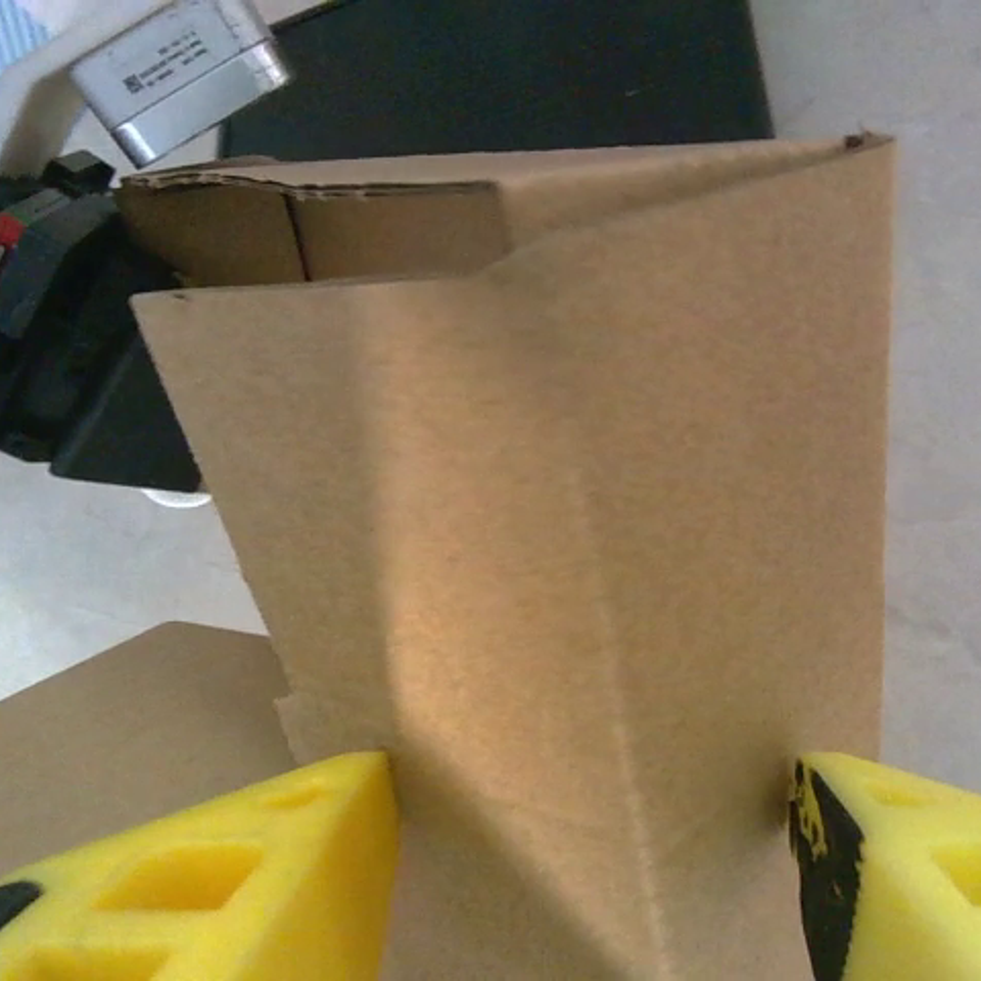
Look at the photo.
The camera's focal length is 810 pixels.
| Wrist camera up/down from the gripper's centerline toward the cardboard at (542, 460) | up |
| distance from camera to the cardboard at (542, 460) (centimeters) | 7 |
